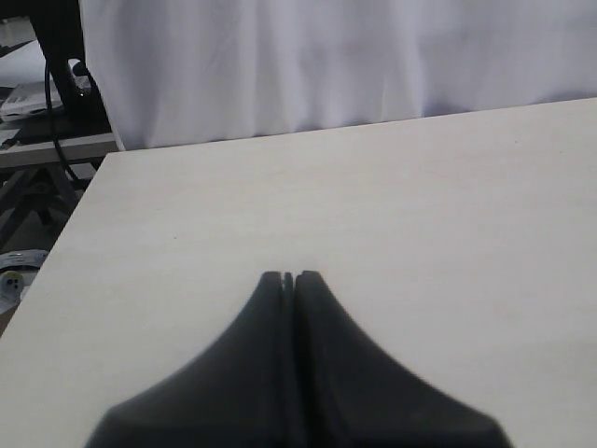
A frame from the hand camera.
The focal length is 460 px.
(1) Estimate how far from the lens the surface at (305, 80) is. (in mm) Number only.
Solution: 650
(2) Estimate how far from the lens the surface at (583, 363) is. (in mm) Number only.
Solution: 321
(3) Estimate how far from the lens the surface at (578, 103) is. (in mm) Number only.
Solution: 686
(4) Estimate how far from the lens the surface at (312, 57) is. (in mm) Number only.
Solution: 632
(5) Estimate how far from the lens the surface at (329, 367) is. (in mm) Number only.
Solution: 72
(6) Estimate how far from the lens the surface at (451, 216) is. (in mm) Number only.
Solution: 480
